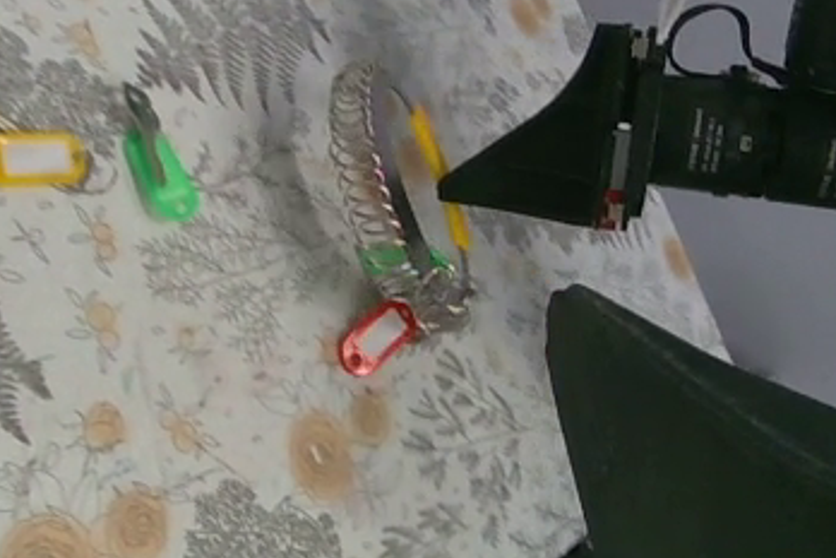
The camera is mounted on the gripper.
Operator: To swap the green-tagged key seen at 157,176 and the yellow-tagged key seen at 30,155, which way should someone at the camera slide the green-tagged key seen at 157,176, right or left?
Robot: left
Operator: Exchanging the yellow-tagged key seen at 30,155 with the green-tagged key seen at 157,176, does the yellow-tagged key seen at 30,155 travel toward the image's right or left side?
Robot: right
